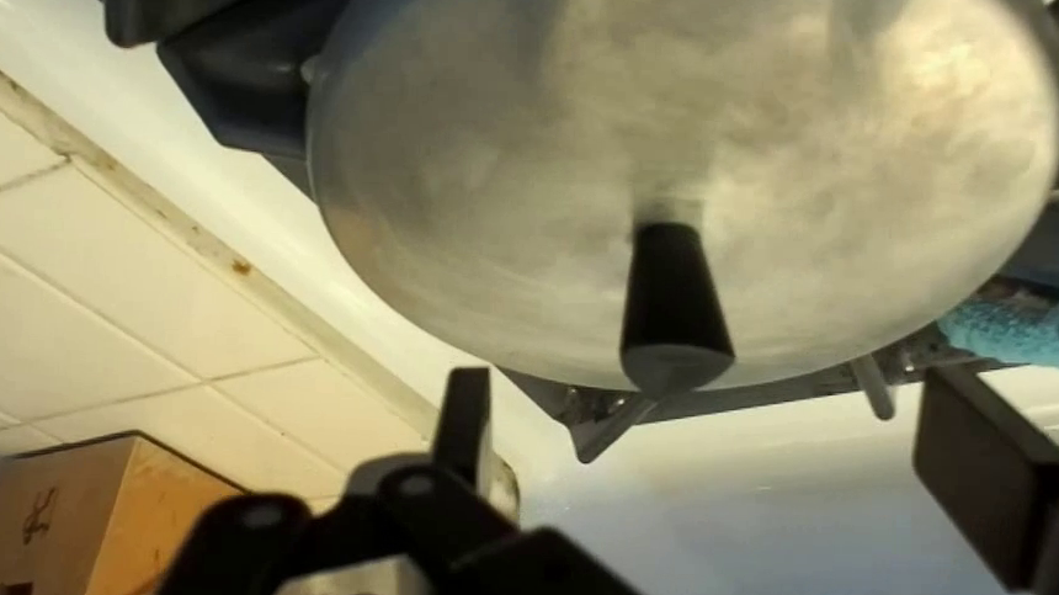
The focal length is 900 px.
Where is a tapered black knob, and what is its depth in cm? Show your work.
Location: (675, 301)
Opposite edges: (638, 224), (687, 390)
Size in the image = sqrt((687 - 638)**2 + (390 - 224)**2) = 173 px
Real size ~ 3.7 cm
Distance from the camera = focal length * real size / size in the image = 900 * 3.7 / 173 = 19.2 cm
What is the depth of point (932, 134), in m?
0.166
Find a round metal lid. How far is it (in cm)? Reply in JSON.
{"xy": [796, 91], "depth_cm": 16.0}
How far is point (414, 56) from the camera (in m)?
0.161
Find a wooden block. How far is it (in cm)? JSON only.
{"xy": [58, 547], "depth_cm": 37.5}
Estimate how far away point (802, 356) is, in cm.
23.3
